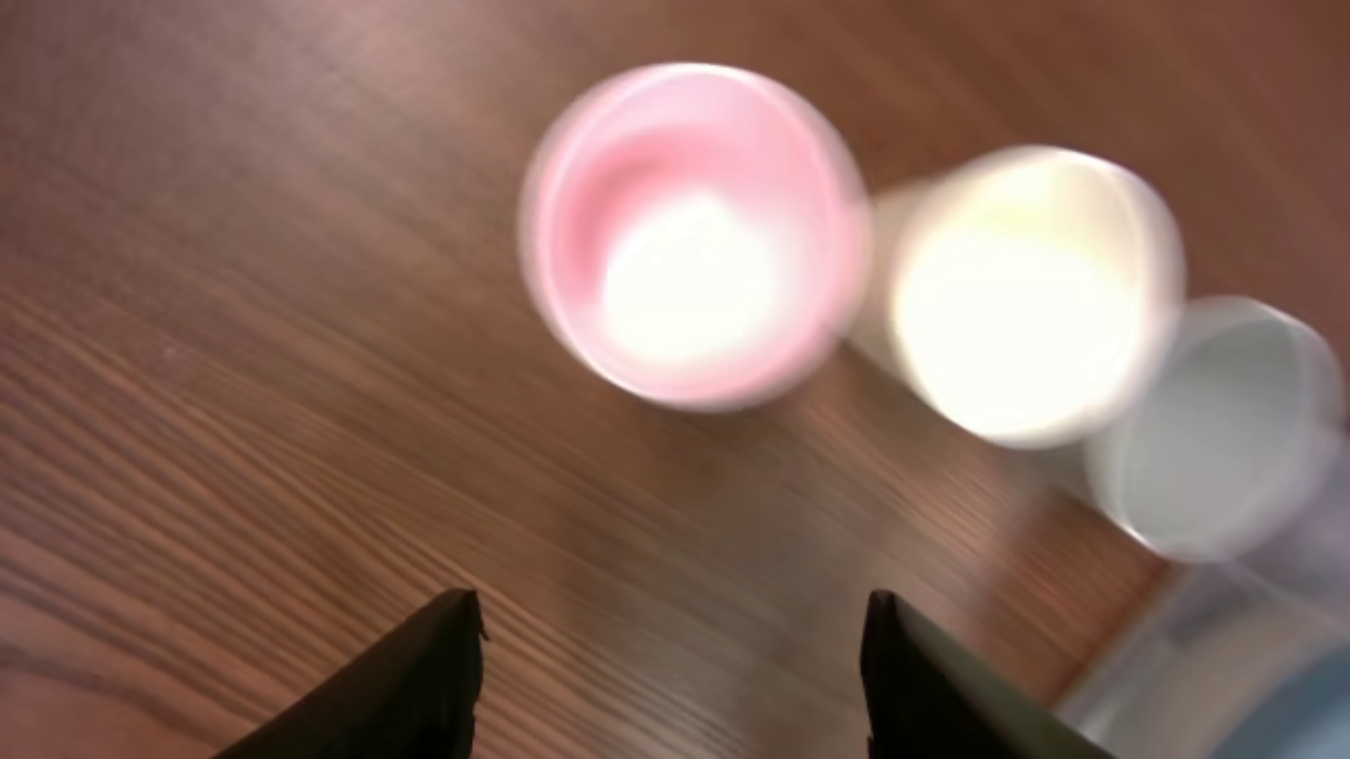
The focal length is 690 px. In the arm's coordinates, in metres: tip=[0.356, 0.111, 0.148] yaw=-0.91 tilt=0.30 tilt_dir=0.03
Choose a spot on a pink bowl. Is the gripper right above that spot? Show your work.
Pink bowl: at (697, 209)
Going straight down, the gripper lands at: (594, 383)
Error right in the image ≈ 0.035 m
Error up in the image ≈ 0.061 m
Image right, in the arm's axes = (cos(yaw), sin(yaw)) = (cos(-0.91), sin(-0.91)) = (0.614, -0.790)
Image up, in the arm's axes = (-sin(yaw), cos(yaw)) = (0.790, 0.614)
Move = error right × image right + error up × image up = 0.035 × (0.614, -0.790) + 0.061 × (0.790, 0.614) = (0.070, 0.010) m
Target = tip + move = (0.356, 0.111) + (0.070, 0.010) = (0.426, 0.121) m
Length of the move = √(0.070² + 0.010²) = 0.071 m
Lined up (within 0.02 m)? 0.071 ≥ 0.02, so no
